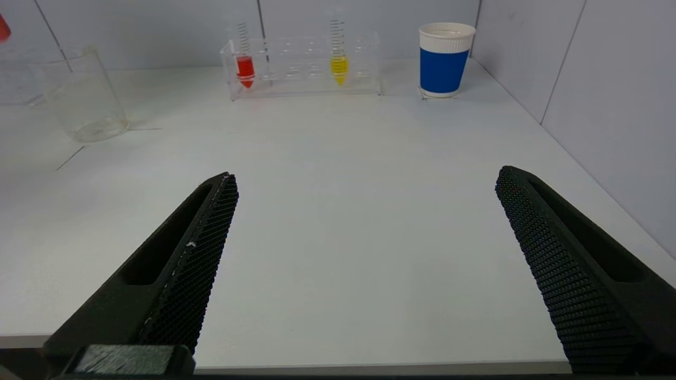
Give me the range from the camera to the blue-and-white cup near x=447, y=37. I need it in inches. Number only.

17.9

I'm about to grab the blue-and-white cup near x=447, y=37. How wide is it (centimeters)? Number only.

6.3

